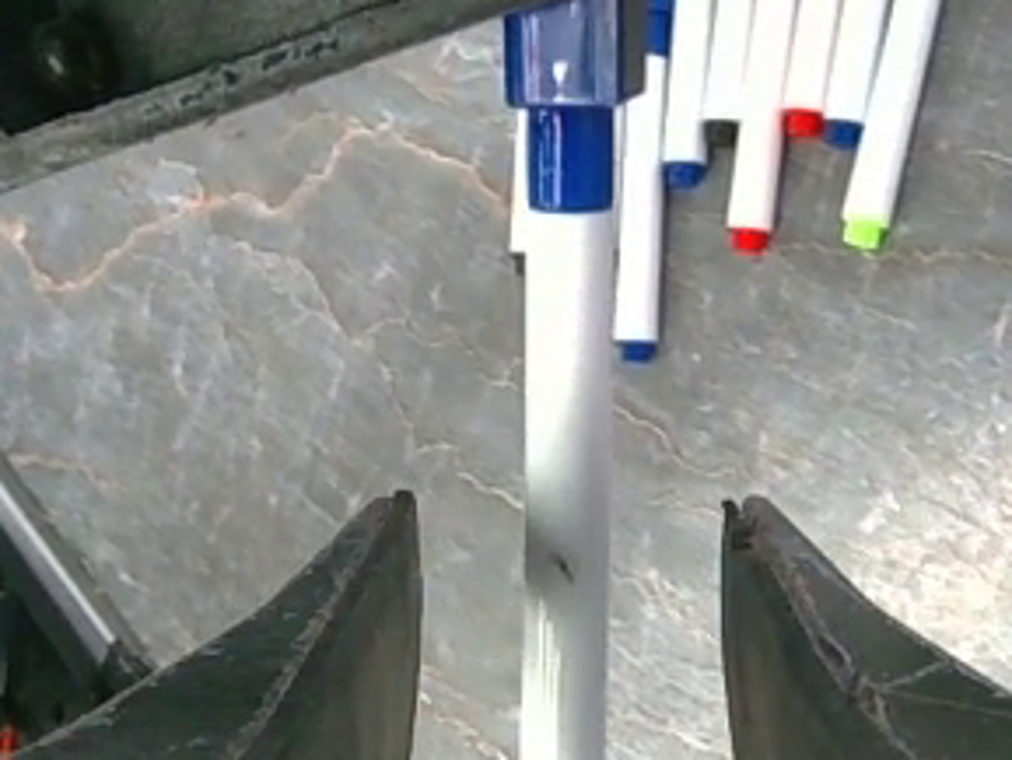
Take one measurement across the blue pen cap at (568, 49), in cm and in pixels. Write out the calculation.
Real size ≈ 1.1 cm
Opposite edges: (506, 49), (621, 49)
Size in pixels = 621 - 506 = 115 px
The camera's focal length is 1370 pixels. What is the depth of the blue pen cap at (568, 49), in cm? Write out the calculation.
Distance from the camera = focal length · real size / size in pixels = 1370 · 1.1 / 115 = 13.1 cm
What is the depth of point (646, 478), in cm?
31.7
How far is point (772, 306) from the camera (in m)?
0.302
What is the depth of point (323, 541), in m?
0.377
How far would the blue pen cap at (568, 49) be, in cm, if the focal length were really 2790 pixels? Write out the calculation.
Distance from the camera = focal length · real size / size in pixels = 2790 · 1.1 / 115 = 26.7 cm
